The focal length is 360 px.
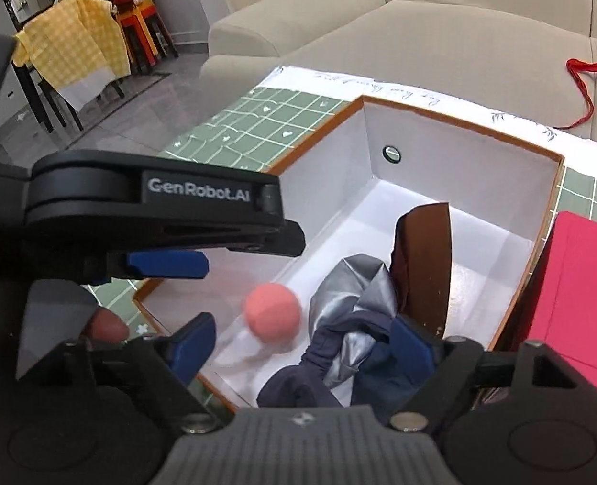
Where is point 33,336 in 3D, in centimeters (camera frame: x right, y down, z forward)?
(-8.9, 3.2, 9.3)

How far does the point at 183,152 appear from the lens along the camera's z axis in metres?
0.554

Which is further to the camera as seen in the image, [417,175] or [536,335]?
[417,175]

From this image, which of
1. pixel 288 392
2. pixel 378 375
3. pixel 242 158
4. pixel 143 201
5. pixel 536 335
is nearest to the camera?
pixel 143 201

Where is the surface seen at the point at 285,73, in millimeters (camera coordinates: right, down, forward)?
(-28, -343, 677)

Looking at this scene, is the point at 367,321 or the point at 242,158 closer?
the point at 367,321

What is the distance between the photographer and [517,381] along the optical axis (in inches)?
2.63

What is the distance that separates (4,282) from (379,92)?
57.9cm

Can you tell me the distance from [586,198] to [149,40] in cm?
263.2

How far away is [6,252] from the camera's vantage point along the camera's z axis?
83mm

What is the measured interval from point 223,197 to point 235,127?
0.502 meters

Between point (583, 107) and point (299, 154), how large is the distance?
537 mm

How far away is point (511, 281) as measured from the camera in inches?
11.30

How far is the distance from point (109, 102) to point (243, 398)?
8.332 ft

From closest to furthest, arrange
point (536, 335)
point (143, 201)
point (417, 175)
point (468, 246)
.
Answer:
point (143, 201) → point (536, 335) → point (468, 246) → point (417, 175)

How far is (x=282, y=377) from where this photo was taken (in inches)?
9.19

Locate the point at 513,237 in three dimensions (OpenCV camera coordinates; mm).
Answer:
(214, -4, 314)

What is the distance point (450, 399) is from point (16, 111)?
4870 mm

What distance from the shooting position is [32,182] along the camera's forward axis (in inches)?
3.07

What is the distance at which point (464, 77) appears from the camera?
1.806 ft

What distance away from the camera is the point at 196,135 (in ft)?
1.911

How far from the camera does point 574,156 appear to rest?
368mm

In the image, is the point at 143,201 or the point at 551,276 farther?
the point at 551,276
